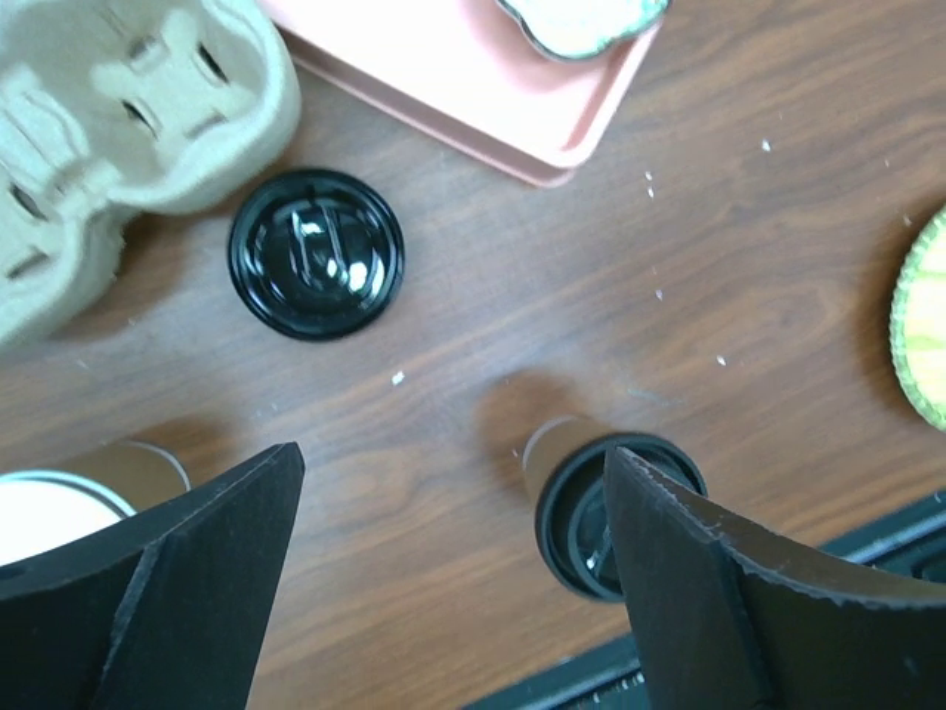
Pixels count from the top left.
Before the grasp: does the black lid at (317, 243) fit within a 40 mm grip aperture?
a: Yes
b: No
b
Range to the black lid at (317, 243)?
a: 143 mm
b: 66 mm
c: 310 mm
c
